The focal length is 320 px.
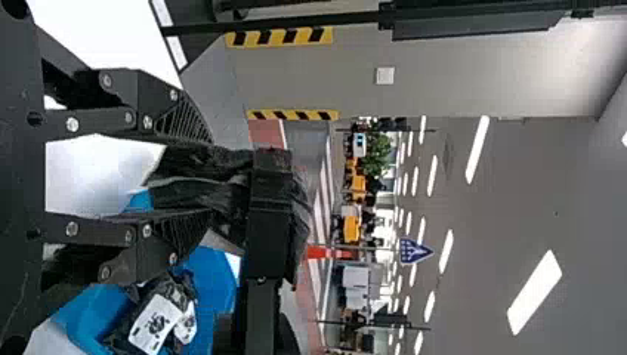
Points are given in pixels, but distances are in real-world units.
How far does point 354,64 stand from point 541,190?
7.173 ft

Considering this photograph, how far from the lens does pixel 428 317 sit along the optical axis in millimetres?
6842

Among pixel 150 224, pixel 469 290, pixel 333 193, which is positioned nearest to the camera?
pixel 150 224

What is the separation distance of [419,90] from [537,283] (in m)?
2.15

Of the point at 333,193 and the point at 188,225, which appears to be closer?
the point at 188,225

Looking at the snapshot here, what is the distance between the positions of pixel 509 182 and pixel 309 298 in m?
3.65

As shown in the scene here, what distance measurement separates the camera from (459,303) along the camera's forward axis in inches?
203.57

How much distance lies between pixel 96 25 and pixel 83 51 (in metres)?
0.04

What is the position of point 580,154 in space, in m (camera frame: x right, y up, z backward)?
(2.093, 0.171, -2.489)

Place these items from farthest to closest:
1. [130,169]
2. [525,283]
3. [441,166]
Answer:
[441,166] → [525,283] → [130,169]

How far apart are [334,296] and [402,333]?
182.9 cm

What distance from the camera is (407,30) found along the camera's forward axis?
4.912 feet

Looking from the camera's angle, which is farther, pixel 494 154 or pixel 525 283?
pixel 494 154

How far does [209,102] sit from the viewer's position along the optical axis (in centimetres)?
212.6

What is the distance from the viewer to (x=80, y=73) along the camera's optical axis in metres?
0.15

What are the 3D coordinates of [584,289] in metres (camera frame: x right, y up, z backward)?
(2.005, -0.838, -2.347)

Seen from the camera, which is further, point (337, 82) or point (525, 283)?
point (525, 283)

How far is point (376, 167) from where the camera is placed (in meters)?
8.29

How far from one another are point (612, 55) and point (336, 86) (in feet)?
5.78

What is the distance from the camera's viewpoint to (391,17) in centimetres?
136.5

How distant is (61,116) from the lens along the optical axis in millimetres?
128

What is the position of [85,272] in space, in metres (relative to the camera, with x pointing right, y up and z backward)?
(-0.104, -0.044, -0.145)

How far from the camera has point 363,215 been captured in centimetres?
849.3
